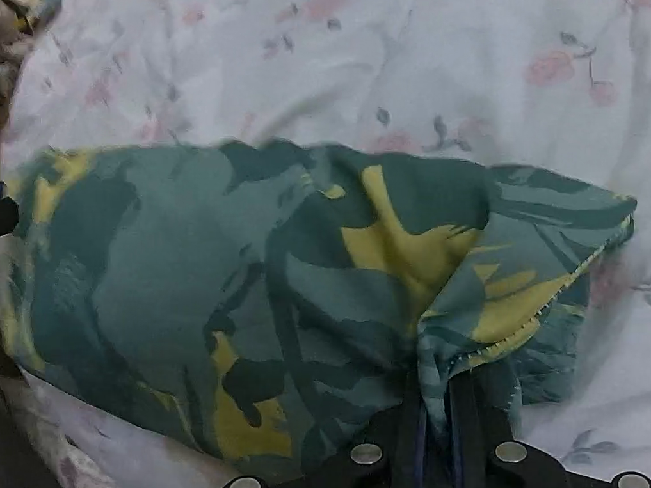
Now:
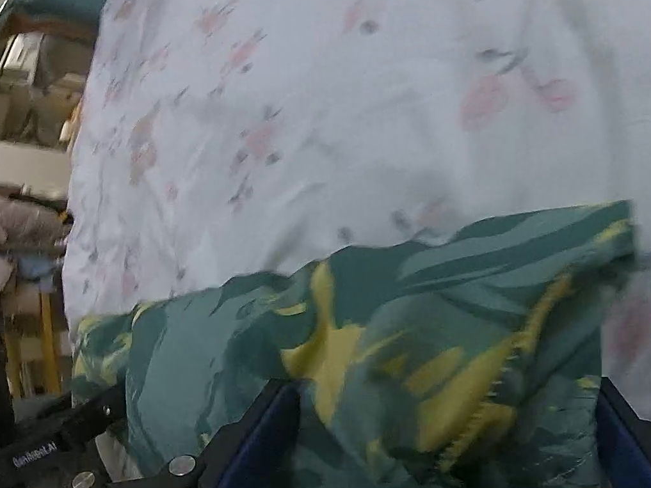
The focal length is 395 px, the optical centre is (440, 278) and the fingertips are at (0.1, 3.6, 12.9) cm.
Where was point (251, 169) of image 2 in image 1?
[301, 26]
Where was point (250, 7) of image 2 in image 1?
out of view
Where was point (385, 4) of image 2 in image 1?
out of view
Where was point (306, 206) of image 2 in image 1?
[349, 79]
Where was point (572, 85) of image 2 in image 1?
[616, 91]
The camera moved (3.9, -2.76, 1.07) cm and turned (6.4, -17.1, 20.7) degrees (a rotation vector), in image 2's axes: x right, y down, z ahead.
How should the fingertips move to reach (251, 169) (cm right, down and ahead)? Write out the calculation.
In image 1: (301, 26)
Lens distortion: too large to triangulate
Estimated depth ~ 17.3 cm
Right of the camera ~ -9.3 cm
Down from the camera ~ -5.3 cm
From the fingertips = (right, down, depth) - fingertips = (-9.3, -5.3, 17.3) - (0.1, 3.6, 12.9) = (-9.4, -8.9, 4.4) cm
Between the fingers? no
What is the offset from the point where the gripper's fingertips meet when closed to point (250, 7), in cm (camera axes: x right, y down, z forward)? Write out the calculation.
In image 1: out of view, so can't triangulate
Estimated depth ~ 18.9 cm
Right of the camera ~ -12.3 cm
Down from the camera ~ -17.6 cm
From the fingertips = (right, down, depth) - fingertips = (-12.3, -17.6, 18.9) - (0.1, 3.6, 12.9) = (-12.4, -21.2, 6.0) cm
Between the fingers? no
